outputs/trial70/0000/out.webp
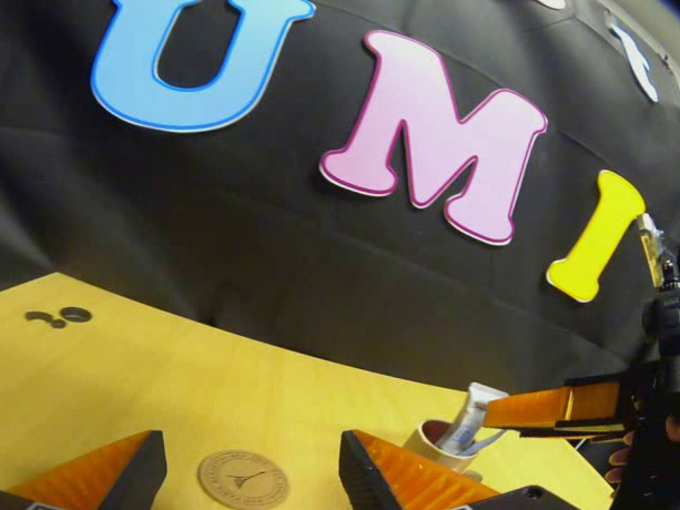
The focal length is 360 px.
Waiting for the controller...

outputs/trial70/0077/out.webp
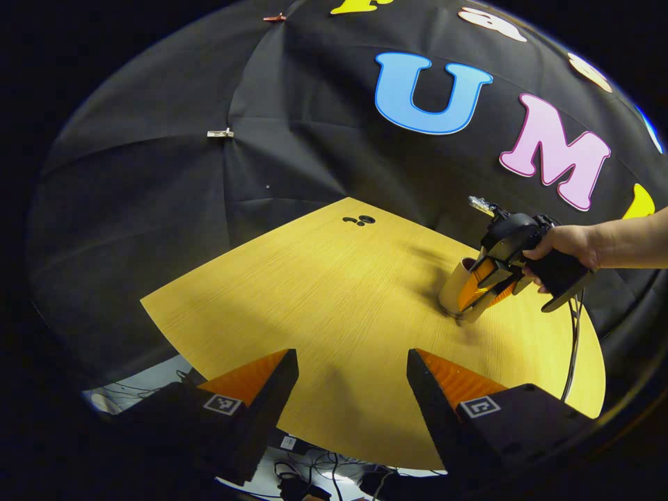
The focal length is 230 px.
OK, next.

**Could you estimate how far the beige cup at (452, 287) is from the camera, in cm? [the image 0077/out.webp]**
approximately 36.1 cm

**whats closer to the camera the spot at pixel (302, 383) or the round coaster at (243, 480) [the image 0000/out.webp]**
the round coaster at (243, 480)

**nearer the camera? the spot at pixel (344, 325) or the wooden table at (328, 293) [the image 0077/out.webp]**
the spot at pixel (344, 325)

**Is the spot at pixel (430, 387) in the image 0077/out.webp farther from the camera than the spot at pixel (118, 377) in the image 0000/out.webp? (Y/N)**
N

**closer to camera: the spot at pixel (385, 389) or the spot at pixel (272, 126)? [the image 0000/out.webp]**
the spot at pixel (272, 126)

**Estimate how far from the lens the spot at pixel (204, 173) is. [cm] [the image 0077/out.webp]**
approximately 57.9 cm

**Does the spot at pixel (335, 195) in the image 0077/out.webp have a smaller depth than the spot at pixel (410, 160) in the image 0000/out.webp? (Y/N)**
N

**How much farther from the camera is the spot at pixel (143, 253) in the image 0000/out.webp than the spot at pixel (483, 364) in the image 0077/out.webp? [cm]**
23.8 cm

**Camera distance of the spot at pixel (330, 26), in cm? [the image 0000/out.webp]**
approximately 45.3 cm

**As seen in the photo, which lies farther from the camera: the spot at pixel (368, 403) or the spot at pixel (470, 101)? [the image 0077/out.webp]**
the spot at pixel (470, 101)

